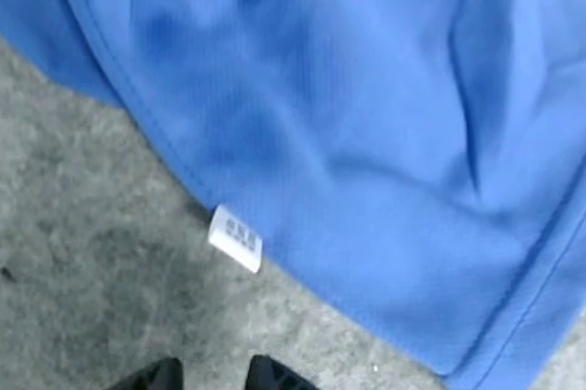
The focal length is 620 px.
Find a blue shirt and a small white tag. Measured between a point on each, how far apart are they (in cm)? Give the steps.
Blue shirt: pixel (356, 110), depth ≈ 17.9 cm
Small white tag: pixel (236, 238), depth ≈ 16.5 cm
Difference across the image ≈ 5.1 cm
Depth difference = 17.9 − 16.5 = 1.4 cm
Straight-line distance = √(difference across the image² + depth difference²) = √(5.1² + 1.4²) = 5.3 cm
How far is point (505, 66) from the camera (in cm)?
18.5
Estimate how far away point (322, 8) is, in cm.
18.3
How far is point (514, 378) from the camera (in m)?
0.167
